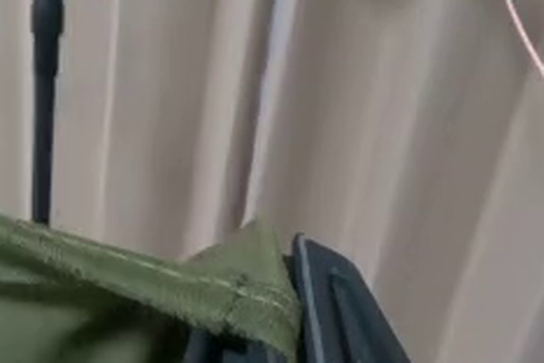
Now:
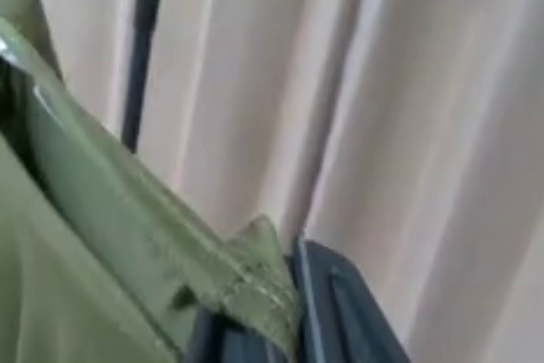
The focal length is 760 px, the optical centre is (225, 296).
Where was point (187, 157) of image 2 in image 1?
[106, 204]
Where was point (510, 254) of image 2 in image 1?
[447, 278]
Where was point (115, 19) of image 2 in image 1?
[17, 64]
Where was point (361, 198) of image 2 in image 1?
[291, 231]
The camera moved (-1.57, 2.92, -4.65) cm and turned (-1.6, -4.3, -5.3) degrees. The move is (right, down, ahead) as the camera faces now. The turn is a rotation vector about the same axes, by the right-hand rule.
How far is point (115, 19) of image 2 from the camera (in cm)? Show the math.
In image 1: (17, 64)
Lens distortion: small
With the camera's turn undone = (17, 64) rotated by (1.6, 4.3, 5.3) degrees = (98, 29)
Disparity in x = 98 - 115 = -17 px
Pixels from centre = 98 - 225 = -127 px
Depth = (focal length · move right - pixels from centre · move ahead) / disparity = (760 · (-1.57) - (-127) · (-4.65)) / (-17) = (-1193.2 - 590.55) / (-17) = -1783.75 / (-17) = 104.9 cm
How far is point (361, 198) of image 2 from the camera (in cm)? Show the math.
In image 1: (291, 231)
Lens distortion: small
With the camera's turn undone = (291, 231) rotated by (1.6, 4.3, 5.3) degrees = (356, 218)
Disparity in y = 218 - 198 = 20 px
Pixels from centre = 218 - 296 = -78 px
Depth = (focal length · move down - pixels from centre · move ahead) / disparity = (760 · 2.92 - (-78) · (-4.65)) / 20 = (2219.2 - 362.7) / 20 = 1856.5 / 20 = 92.8 cm
